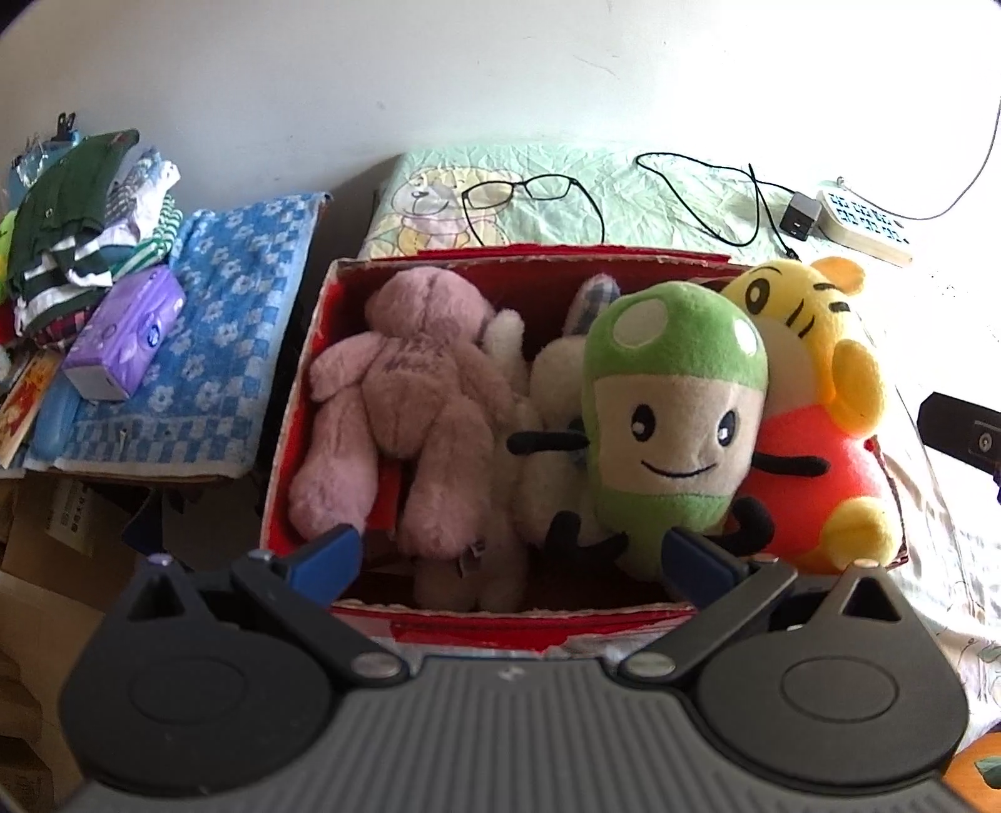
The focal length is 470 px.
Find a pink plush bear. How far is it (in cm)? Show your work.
Position in the image: (408, 388)
Edges: (311, 393), (502, 425)
Apparent size = sqrt((502 - 311)**2 + (425 - 393)**2) = 194 px
True size ~ 9.1 cm
Depth = focal length * true size / apparent size = 470 * 9.1 / 194 = 22.0 cm
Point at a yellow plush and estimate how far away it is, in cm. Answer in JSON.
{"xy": [825, 404], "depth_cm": 17.7}
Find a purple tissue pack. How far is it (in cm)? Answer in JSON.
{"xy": [133, 311], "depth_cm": 35.8}
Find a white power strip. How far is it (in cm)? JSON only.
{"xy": [849, 221], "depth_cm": 45.4}
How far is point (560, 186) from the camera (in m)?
0.508
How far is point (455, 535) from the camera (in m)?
0.186
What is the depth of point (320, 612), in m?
0.071
